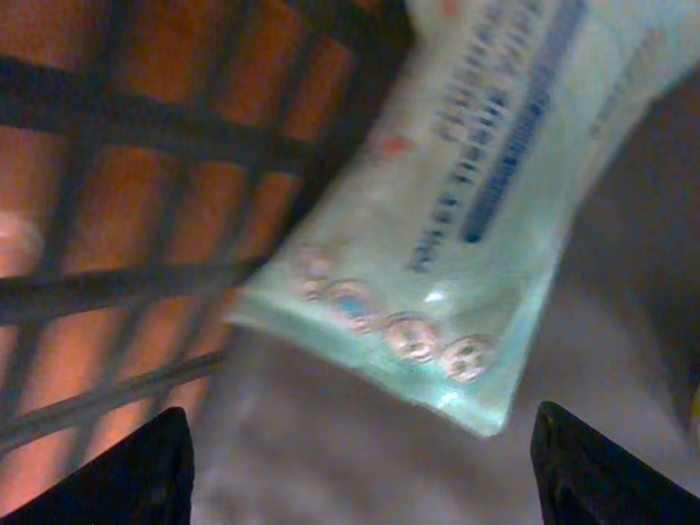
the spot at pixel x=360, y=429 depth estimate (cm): 15.6
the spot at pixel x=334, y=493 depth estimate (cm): 16.4
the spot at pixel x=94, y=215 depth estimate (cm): 8.8
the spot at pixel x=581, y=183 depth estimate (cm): 9.9
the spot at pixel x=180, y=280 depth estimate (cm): 11.7
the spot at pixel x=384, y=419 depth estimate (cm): 15.2
